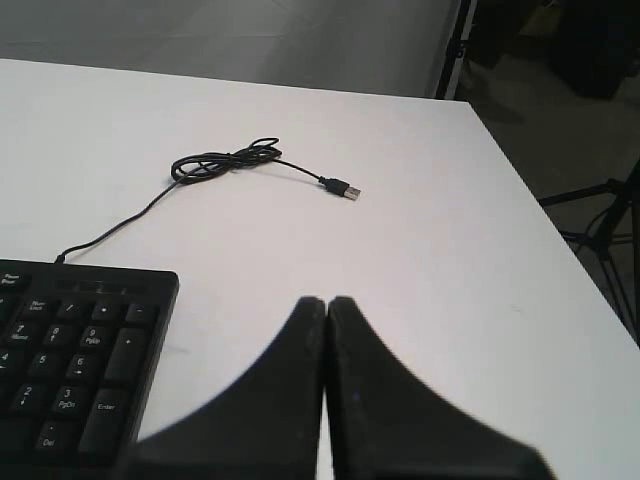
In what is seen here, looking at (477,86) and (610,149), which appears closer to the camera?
(610,149)

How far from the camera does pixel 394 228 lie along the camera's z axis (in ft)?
1.425

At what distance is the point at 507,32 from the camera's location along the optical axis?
107.48 inches

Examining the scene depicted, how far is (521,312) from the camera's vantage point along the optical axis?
0.373m

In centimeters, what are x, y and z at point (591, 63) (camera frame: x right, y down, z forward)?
(157.0, -90.2, 287.1)

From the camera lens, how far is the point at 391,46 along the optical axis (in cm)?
108.5

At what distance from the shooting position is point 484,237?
0.441m

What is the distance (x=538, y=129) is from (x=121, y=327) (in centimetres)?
254.4

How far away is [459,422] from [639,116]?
3265 millimetres

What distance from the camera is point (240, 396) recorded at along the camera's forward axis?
72 mm

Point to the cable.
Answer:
(225, 165)

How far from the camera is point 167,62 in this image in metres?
1.051

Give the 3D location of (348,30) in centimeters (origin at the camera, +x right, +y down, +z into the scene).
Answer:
(6.2, -40.2, 105.0)

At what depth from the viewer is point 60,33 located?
0.987 meters

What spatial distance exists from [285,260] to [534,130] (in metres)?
2.381

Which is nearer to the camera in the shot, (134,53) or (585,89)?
(134,53)

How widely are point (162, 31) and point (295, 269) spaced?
0.818 meters

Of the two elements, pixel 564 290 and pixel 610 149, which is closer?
pixel 564 290

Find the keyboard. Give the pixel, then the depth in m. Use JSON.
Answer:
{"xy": [70, 350], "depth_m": 0.265}
